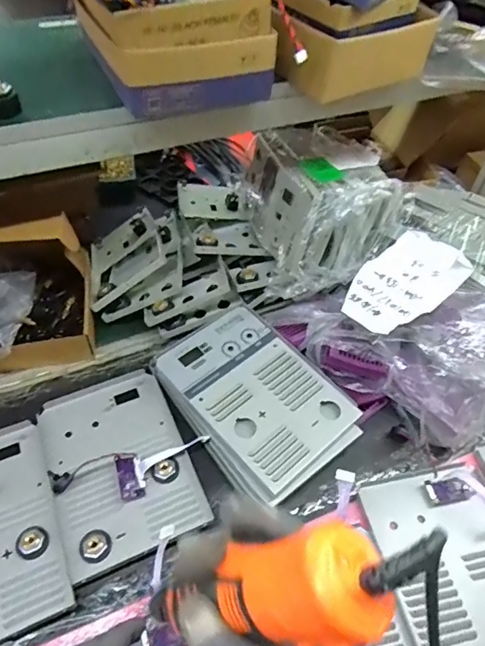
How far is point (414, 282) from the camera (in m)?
0.77
